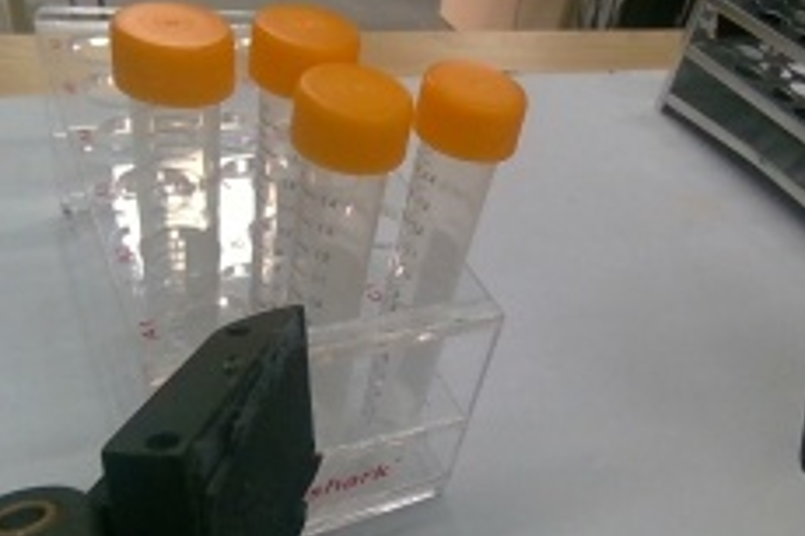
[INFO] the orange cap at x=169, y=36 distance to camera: 13 cm.
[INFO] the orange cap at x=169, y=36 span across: 2 cm.
